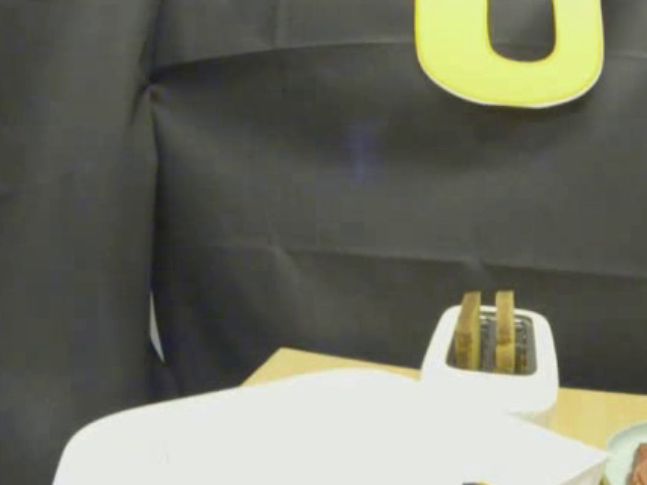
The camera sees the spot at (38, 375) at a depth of 29 inches.
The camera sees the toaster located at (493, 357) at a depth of 18 inches.
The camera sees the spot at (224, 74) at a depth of 34 inches.
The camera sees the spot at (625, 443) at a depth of 19 inches.
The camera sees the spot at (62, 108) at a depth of 30 inches.
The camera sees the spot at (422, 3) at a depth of 27 inches.
